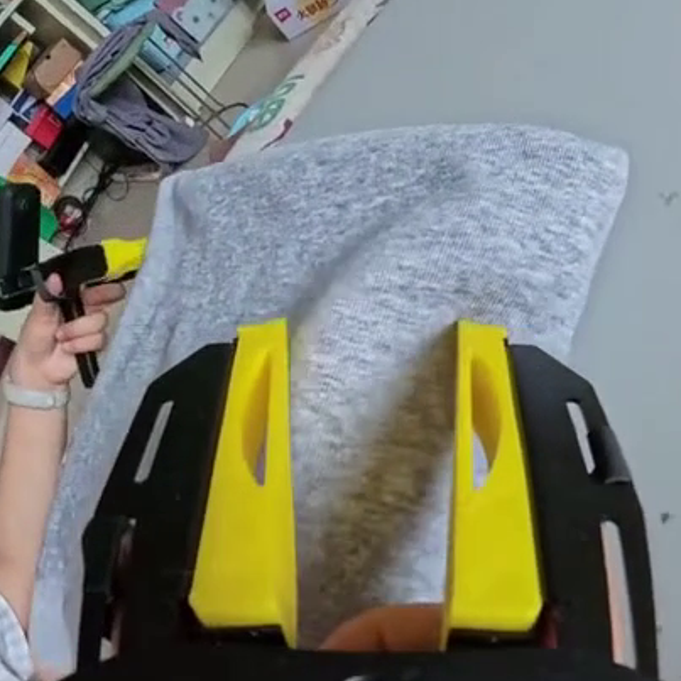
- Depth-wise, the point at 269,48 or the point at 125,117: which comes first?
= point at 125,117
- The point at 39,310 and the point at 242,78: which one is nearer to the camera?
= point at 39,310
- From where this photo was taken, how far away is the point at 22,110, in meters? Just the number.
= 1.83
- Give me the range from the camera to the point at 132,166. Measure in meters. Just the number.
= 2.13
